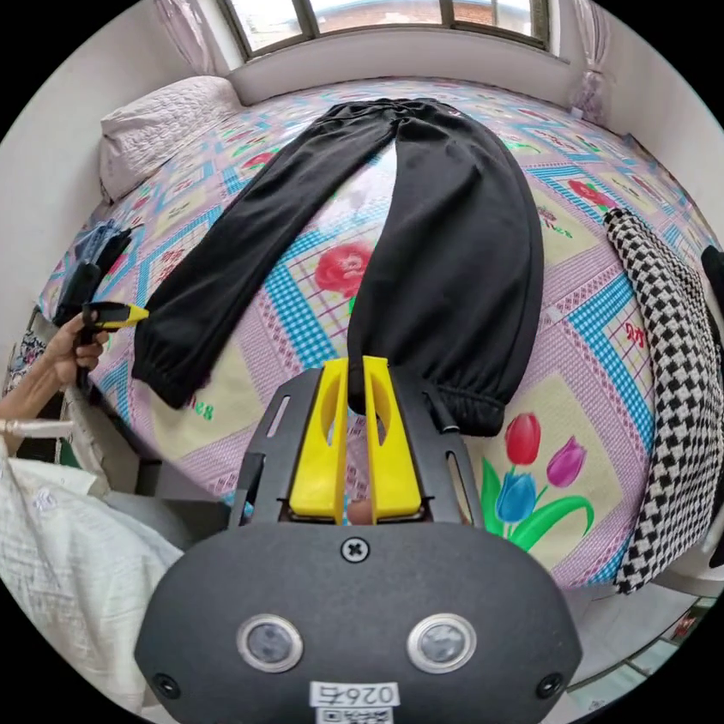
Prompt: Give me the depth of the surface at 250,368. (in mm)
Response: 251 millimeters

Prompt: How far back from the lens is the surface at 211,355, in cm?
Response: 26 centimeters

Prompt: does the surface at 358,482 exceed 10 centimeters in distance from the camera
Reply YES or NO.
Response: YES

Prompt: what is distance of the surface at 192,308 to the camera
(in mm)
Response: 278 millimeters

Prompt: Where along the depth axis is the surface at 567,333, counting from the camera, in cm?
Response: 21 centimeters

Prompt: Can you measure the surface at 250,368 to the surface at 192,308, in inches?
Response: 5 inches

